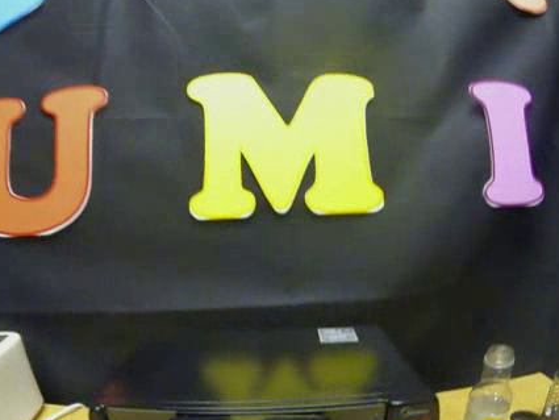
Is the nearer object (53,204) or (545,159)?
(53,204)

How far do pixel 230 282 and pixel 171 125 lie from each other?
0.34 metres

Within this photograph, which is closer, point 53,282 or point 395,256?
point 53,282

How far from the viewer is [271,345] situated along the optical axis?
0.49 m

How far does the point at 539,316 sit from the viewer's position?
814 mm

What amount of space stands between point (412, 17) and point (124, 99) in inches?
24.32

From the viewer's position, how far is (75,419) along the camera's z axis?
57.2cm

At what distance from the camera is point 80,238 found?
69.1cm

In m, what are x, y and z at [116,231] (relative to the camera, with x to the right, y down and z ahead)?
(-0.289, 0.036, 0.705)

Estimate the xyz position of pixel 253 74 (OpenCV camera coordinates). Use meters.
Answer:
(-0.049, -0.294, 0.760)

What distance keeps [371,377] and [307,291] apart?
0.35m

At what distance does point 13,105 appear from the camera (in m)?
0.67

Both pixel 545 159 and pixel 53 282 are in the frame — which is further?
pixel 545 159

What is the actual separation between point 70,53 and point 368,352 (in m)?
0.80

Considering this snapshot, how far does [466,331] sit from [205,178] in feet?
2.08

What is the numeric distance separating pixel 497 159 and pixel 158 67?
2.319ft

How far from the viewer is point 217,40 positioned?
751mm

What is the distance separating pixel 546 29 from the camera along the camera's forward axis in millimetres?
815

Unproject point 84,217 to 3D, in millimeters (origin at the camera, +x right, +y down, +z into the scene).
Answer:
(-347, 7, 696)

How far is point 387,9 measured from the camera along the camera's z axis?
78.3cm

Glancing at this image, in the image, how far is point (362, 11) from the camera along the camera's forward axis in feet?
2.55
